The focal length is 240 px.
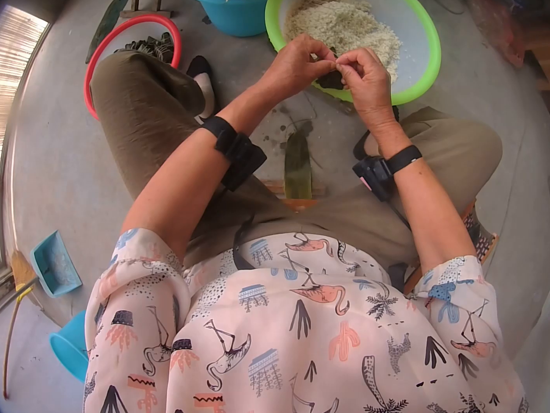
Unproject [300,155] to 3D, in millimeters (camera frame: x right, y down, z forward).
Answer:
(82, -165, 768)

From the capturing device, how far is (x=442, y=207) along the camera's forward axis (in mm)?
256

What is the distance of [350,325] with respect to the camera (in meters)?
0.188

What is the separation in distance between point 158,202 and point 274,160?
0.579 meters

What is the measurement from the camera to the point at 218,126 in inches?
10.14

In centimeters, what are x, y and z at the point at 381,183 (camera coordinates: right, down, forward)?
(15.1, -3.4, 31.9)

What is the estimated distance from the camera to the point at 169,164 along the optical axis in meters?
0.240

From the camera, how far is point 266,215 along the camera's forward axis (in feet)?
1.260

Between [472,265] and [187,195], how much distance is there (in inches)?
13.42

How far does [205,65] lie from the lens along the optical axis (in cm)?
66.8

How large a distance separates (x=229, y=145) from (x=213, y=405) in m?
0.250

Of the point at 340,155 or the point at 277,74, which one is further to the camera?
the point at 340,155

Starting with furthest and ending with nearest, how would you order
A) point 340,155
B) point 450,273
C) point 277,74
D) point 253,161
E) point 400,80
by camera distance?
point 340,155, point 400,80, point 253,161, point 277,74, point 450,273

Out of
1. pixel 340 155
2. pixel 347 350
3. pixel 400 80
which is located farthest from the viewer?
pixel 340 155

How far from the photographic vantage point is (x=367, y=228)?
0.356 m

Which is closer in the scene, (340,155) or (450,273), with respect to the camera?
(450,273)

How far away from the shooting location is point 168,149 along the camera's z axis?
290mm

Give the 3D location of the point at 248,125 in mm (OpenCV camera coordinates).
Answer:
(-33, -96, 275)

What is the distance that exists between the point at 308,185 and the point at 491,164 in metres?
0.538

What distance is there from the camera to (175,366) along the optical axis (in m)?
0.128

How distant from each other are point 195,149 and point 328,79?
9.01 inches

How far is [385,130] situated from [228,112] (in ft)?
0.692

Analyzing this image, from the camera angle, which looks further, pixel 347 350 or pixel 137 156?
pixel 137 156
